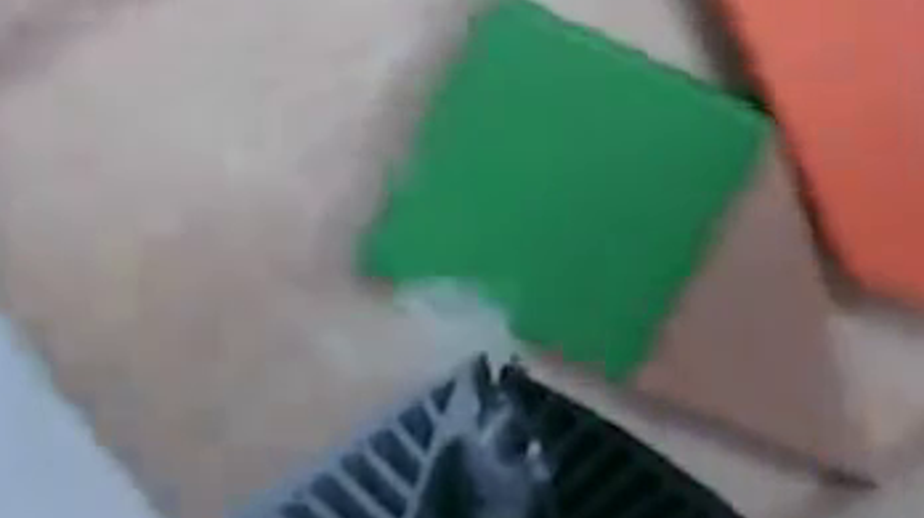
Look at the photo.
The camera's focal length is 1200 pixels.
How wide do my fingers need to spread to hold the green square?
1.4 inches
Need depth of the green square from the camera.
Roughly 5.3 inches from the viewpoint.
